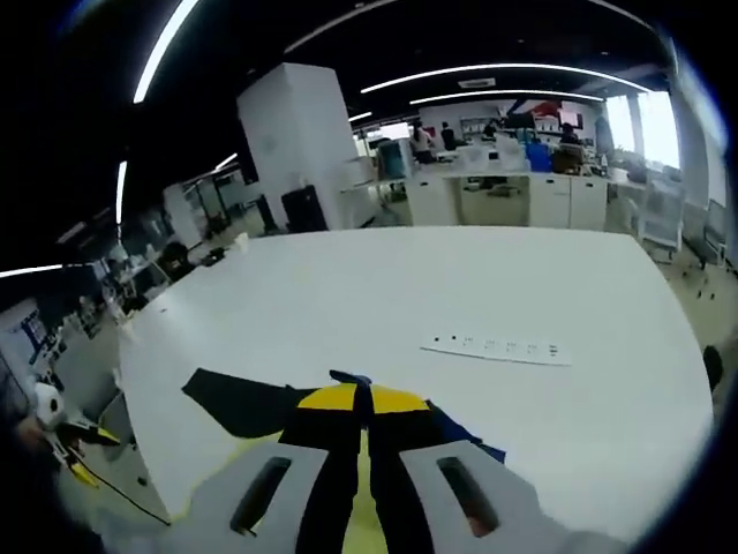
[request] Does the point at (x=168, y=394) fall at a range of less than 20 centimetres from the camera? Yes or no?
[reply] No.
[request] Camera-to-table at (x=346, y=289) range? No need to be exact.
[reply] Roughly 69 centimetres.
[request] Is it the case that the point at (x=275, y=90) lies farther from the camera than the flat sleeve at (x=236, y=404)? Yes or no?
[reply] Yes.
